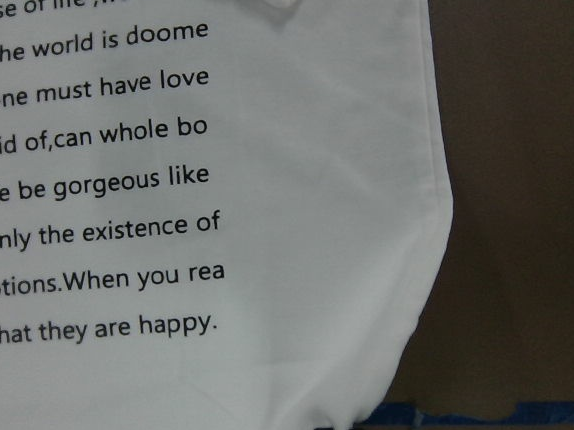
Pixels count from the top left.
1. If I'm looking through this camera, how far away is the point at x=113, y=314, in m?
0.218 m
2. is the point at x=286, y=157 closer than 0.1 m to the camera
No
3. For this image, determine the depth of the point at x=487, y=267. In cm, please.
20.3 cm
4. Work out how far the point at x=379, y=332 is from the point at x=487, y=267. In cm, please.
5.9 cm
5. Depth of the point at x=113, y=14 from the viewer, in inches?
8.7 in
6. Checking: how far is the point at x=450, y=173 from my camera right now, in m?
0.205 m
